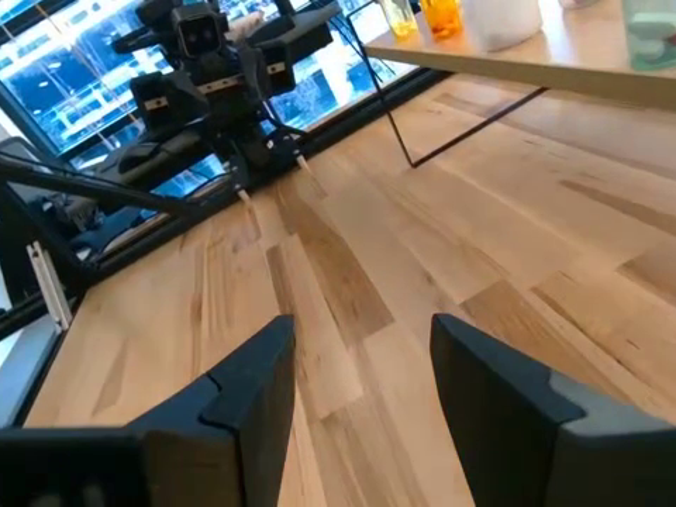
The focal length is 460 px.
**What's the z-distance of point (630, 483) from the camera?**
Close to 4.7 cm.

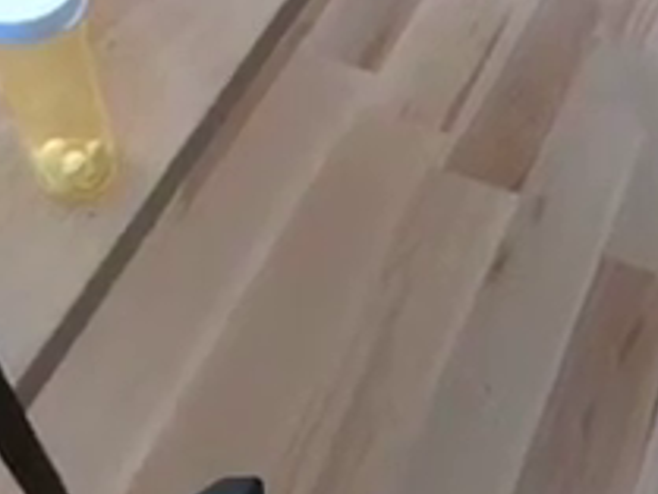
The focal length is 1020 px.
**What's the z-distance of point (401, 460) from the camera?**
Close to 38.8 cm.

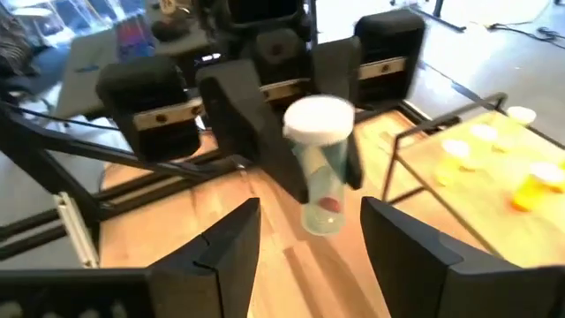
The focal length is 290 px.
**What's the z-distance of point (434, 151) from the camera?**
Close to 42.2 cm.

